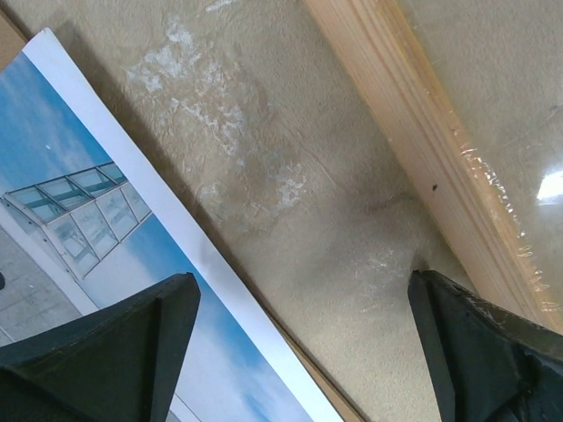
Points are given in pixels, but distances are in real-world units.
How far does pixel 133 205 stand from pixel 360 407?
0.138m

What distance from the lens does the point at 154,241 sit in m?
0.167

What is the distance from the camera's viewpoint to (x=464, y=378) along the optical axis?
0.315 ft

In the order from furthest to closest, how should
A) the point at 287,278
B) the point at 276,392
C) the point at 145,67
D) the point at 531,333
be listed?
1. the point at 276,392
2. the point at 287,278
3. the point at 145,67
4. the point at 531,333

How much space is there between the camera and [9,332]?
220 millimetres

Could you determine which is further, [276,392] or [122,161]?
[276,392]

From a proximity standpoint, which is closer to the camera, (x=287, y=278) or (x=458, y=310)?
(x=458, y=310)

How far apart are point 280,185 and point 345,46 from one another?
0.053 meters

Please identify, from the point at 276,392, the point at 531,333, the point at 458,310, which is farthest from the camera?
the point at 276,392

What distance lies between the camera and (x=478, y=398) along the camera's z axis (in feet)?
0.286

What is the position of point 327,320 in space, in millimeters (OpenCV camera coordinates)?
(20, 47, 166)

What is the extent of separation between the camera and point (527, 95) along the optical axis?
110 mm

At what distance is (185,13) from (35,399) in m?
0.112

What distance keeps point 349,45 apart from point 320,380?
0.464ft

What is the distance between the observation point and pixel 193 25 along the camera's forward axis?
130 mm

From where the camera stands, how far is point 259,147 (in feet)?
0.464

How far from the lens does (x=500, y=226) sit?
0.414ft

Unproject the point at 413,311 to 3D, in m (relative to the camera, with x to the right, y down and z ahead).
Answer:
(0.052, 0.040, 0.149)

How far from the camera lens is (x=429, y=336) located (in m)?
0.128

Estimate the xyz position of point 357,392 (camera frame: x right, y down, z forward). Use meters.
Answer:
(0.036, 0.086, 0.180)

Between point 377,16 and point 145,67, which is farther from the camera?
point 145,67

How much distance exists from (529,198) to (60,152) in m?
0.172

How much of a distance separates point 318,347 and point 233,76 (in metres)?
0.118
